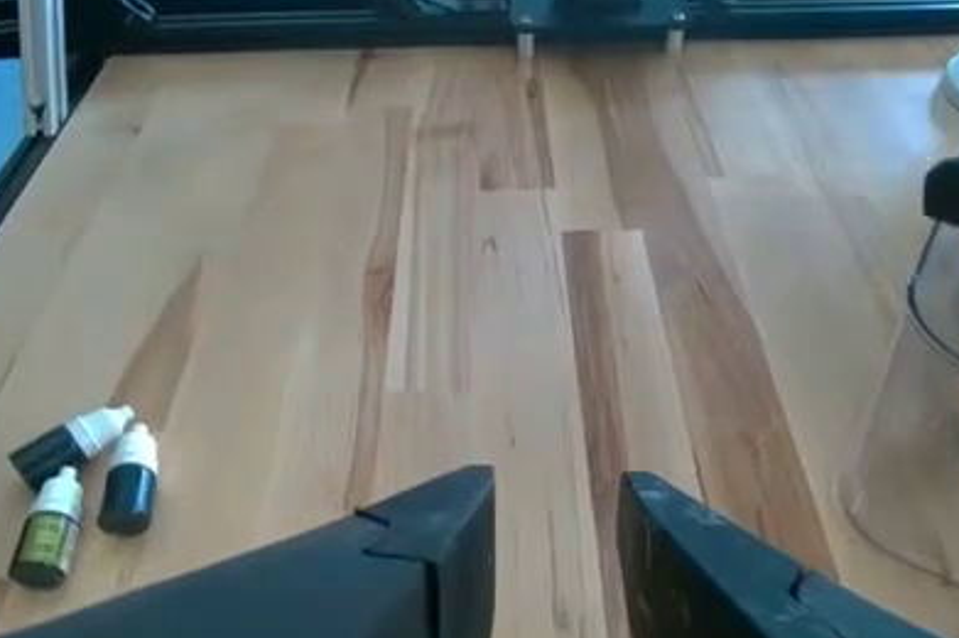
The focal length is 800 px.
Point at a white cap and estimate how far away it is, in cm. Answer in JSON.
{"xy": [96, 425], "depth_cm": 33.1}
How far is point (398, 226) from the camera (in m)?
0.438
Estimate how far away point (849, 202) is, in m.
0.447
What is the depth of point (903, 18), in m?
0.577
